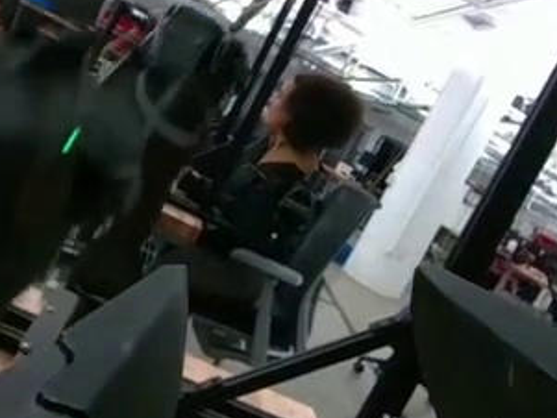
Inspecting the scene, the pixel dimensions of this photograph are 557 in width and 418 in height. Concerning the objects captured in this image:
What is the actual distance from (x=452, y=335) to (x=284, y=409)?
2.628 feet

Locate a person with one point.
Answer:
[280,158]

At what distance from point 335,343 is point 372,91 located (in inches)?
202.23

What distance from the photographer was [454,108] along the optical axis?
503.4cm

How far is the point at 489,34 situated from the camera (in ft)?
17.196

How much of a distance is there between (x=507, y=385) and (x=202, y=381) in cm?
70.8

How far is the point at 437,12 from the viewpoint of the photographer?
17.946 feet

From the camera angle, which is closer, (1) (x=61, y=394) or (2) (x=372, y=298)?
(1) (x=61, y=394)

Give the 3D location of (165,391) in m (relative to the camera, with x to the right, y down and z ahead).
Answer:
(-0.017, 0.027, 0.089)

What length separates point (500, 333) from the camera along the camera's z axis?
79 mm

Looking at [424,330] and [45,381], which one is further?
[424,330]

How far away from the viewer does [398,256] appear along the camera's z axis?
519.9 cm

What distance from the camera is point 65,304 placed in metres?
0.772

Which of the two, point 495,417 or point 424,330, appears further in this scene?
point 424,330

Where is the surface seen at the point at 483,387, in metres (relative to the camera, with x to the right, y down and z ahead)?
(0.027, 0.024, 0.082)

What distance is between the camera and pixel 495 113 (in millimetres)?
5010

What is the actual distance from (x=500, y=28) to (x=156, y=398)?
5.665 meters

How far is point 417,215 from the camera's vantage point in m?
5.134
